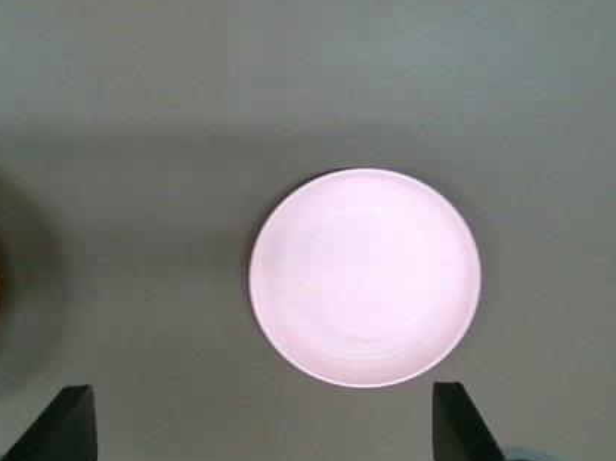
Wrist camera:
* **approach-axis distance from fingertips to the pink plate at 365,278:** 34.6 cm
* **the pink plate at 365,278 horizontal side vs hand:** right
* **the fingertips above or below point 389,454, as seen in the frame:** above
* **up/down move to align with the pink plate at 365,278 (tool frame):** down 6.4 cm
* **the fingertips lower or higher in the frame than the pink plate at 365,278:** lower
